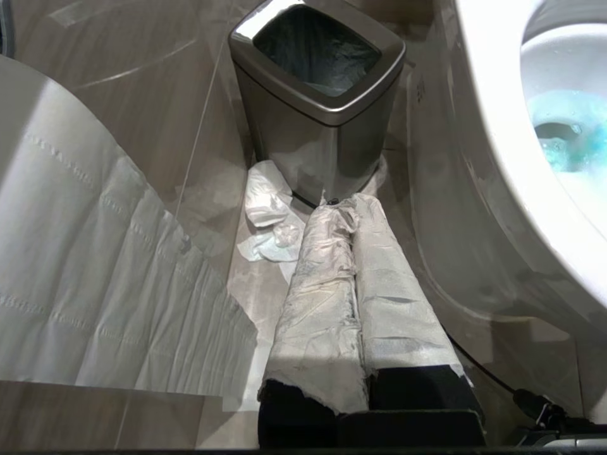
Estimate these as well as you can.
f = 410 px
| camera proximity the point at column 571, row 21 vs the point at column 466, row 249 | point at column 571, row 21 |
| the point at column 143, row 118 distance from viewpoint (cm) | 38.9 |
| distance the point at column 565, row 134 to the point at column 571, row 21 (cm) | 14.5 |
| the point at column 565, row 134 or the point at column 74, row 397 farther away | point at column 565, row 134 |
